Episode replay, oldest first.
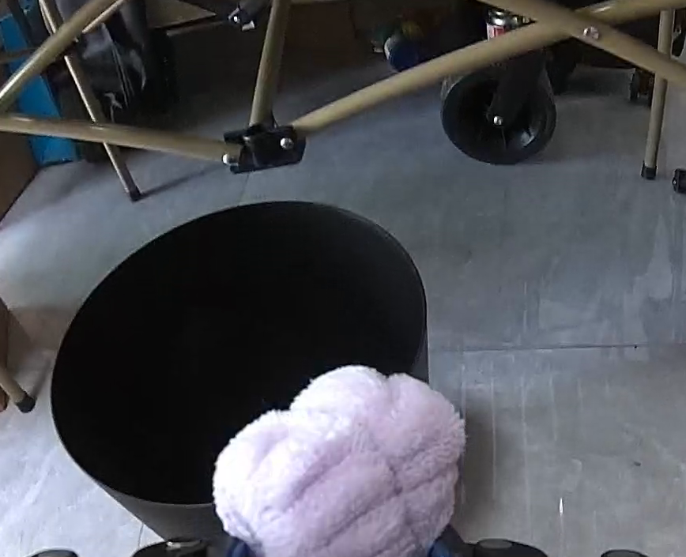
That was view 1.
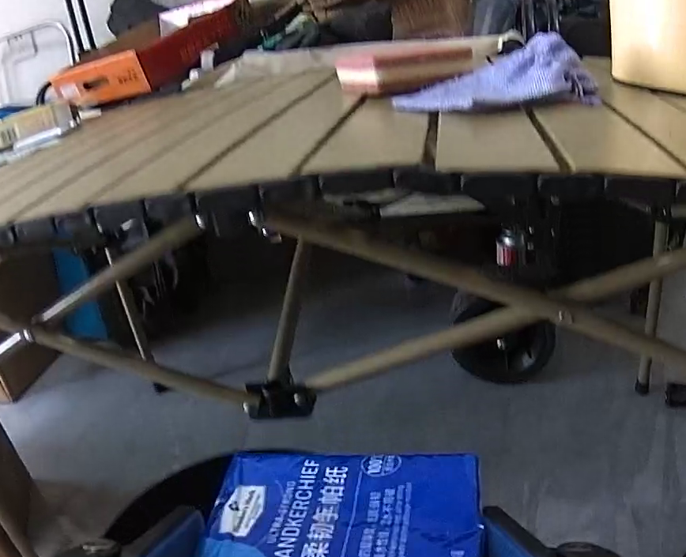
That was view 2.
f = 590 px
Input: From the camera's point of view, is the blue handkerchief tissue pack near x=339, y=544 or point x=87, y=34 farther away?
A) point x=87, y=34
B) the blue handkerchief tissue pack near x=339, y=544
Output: A
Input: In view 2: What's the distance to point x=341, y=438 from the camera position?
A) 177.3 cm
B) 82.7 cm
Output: B
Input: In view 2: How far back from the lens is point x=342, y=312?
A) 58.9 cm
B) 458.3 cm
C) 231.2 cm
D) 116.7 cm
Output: D
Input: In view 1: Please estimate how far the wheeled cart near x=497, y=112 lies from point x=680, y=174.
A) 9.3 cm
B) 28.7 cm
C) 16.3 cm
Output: B
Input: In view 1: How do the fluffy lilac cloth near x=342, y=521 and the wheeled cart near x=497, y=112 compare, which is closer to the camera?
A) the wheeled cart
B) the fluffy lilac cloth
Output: B
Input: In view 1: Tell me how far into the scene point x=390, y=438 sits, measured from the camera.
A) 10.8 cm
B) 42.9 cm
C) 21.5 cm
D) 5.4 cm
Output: A
